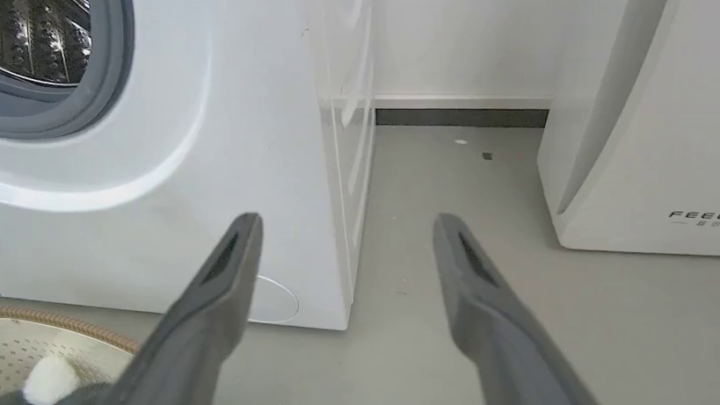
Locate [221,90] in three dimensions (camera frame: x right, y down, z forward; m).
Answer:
(-0.107, -0.086, 0.327)

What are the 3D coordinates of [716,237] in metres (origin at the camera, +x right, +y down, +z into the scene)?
(0.490, 0.048, 0.605)

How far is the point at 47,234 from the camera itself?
48.8 centimetres

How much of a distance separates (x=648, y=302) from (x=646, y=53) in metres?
0.340

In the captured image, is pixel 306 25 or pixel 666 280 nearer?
pixel 306 25

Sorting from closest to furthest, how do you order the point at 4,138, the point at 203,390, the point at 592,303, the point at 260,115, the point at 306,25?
1. the point at 203,390
2. the point at 306,25
3. the point at 260,115
4. the point at 4,138
5. the point at 592,303

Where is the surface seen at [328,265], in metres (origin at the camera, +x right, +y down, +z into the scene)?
(-0.035, 0.068, 0.468)

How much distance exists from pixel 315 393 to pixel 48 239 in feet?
1.225

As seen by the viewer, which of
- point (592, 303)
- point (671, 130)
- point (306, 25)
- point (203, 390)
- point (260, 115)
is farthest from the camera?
point (592, 303)

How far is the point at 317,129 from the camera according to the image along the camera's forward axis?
34.6 centimetres

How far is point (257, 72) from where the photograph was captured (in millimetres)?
313

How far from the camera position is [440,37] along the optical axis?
80.5 cm

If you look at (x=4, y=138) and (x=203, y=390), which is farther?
(x=4, y=138)

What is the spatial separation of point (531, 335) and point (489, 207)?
0.708 m

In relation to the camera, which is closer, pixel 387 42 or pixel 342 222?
pixel 342 222

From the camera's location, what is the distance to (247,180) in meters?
0.390

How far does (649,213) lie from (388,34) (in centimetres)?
51.9

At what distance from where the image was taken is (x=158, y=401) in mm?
62

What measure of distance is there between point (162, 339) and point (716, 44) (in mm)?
534

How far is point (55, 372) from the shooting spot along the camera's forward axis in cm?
45.8

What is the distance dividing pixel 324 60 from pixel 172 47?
0.389 ft

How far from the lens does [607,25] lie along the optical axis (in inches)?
19.47

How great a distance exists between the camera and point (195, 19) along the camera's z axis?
0.310 meters
